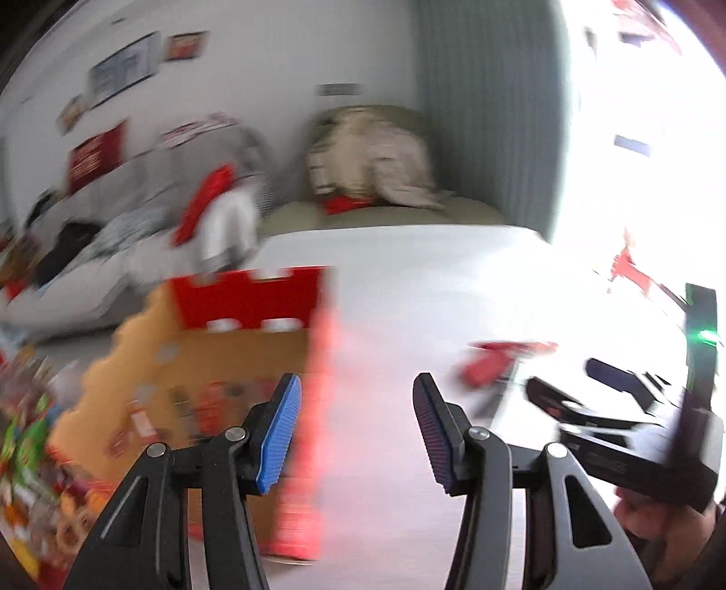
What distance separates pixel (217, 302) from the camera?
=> It's about 34.3 centimetres away.
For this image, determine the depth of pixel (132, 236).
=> The camera is 108.0 centimetres from pixel (132, 236).
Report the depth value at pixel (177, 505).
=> 5.2 centimetres.
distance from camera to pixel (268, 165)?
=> About 150.1 centimetres.
